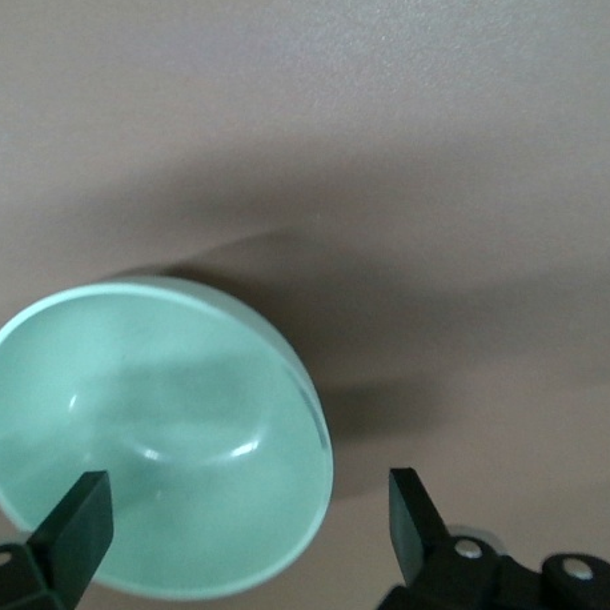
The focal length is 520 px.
- left or right from the jaws to the green bowl near (156, 437): left
- the green bowl near (156, 437) forward separation from fingertips along the gripper's axis: 7.6 cm
